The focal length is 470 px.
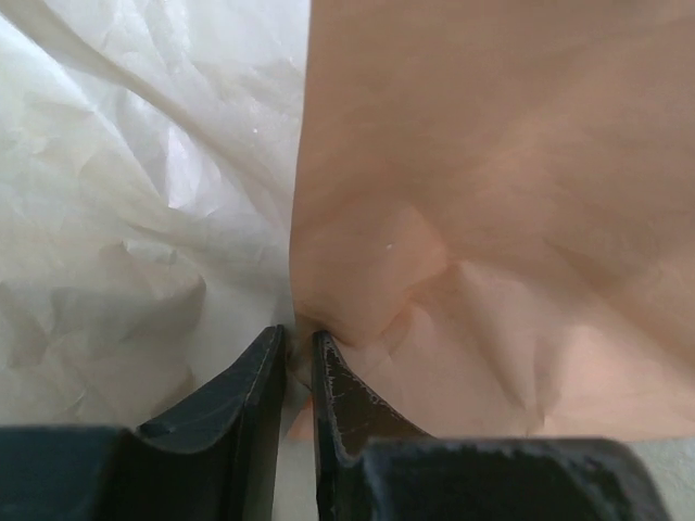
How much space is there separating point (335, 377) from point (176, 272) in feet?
0.255

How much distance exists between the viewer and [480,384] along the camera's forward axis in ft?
0.427

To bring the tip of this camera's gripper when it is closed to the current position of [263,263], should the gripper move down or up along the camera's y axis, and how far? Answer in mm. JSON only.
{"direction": "up", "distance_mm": 24}

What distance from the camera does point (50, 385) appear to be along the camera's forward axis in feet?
0.540

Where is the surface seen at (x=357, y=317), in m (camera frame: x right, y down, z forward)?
(0.003, 0.016, 0.135)

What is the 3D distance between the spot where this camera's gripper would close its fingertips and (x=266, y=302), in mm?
16

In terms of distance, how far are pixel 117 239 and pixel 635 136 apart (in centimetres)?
15.6

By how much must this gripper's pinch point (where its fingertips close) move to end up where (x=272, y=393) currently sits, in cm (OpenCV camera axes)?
(-0.3, 0.7, -3.5)

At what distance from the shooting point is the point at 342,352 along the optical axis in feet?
0.455

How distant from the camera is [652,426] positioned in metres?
0.123

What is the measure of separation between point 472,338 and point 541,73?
0.071 m

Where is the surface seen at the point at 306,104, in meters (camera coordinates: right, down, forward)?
(-0.012, -0.045, 0.135)

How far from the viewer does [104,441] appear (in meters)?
0.033

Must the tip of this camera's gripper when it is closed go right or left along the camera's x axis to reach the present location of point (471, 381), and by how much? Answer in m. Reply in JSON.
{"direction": "right", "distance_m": 0.050}

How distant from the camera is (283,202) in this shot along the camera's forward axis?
139 mm

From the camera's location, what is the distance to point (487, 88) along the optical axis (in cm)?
12.4

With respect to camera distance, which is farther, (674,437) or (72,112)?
(72,112)

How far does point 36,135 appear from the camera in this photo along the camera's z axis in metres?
0.152

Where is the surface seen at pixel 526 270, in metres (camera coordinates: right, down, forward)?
(0.048, 0.003, 0.129)

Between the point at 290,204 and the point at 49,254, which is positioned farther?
the point at 49,254

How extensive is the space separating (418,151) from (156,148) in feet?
0.272

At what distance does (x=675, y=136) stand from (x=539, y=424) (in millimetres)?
80

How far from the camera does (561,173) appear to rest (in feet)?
0.412

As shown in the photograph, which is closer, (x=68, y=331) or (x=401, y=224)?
(x=401, y=224)

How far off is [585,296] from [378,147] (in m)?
0.068
